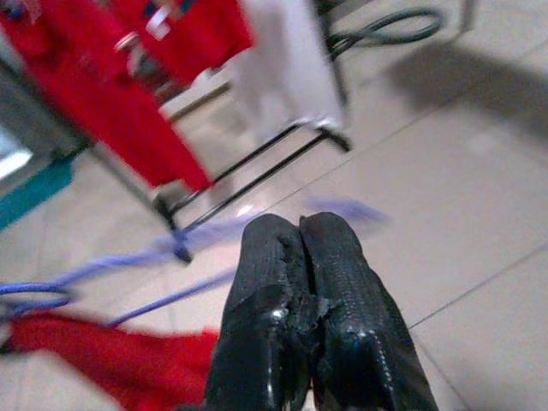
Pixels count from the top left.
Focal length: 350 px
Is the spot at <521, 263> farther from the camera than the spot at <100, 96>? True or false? False.
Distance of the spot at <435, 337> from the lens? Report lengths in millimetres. 712 mm.
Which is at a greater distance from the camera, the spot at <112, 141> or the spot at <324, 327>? The spot at <112, 141>.
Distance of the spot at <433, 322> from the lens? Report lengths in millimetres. 729 mm.
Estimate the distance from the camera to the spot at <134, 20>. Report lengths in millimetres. 864 mm.
